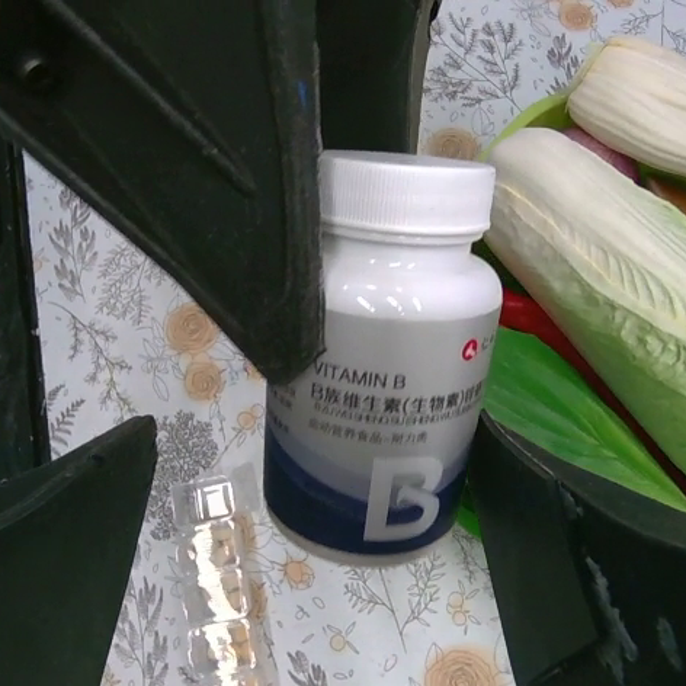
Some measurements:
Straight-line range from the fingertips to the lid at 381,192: 7 cm.
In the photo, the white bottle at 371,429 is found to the right of the gripper.
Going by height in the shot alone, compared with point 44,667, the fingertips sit higher.
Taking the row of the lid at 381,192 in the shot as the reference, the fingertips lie below it.
